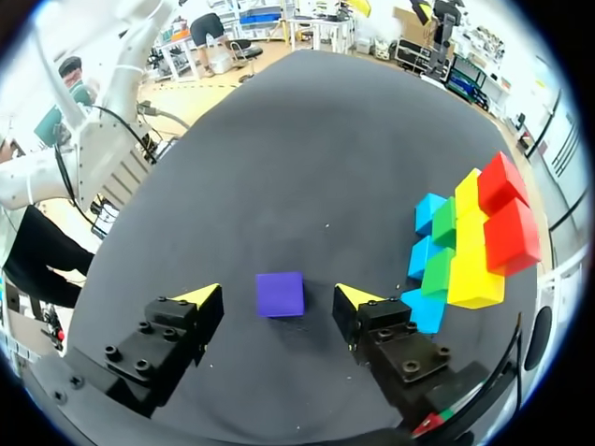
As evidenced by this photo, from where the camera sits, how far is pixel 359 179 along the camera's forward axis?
0.651 ft

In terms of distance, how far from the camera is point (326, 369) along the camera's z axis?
0.12m

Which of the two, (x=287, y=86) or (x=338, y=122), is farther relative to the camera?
(x=287, y=86)

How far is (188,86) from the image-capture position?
197.7 cm

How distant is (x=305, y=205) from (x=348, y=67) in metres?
0.40

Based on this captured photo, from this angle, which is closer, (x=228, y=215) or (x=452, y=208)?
(x=452, y=208)

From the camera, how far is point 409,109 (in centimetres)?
26.9

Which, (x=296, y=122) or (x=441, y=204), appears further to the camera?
(x=296, y=122)

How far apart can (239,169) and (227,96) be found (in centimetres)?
19.5

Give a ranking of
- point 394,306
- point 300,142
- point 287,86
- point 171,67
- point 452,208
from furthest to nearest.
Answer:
1. point 171,67
2. point 287,86
3. point 300,142
4. point 452,208
5. point 394,306

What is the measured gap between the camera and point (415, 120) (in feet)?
0.84

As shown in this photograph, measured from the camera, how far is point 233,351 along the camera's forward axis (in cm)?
12.7

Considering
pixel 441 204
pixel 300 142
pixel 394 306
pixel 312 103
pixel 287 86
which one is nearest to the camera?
pixel 394 306

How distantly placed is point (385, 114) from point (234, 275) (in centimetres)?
30.6

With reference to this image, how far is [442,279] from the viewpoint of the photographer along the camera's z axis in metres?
0.10

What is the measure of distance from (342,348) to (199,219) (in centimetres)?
17.4

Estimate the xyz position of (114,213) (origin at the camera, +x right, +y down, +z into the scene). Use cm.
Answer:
(-91.4, -3.9, 67.5)

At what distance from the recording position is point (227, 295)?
14.8 centimetres

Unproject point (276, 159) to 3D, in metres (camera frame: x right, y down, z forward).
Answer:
(-0.023, -0.070, 0.211)

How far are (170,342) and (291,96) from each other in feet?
1.10

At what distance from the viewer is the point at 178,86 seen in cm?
206.2

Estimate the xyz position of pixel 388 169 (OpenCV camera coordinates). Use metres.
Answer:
(0.105, -0.060, 0.205)

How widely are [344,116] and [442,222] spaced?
20.0 centimetres
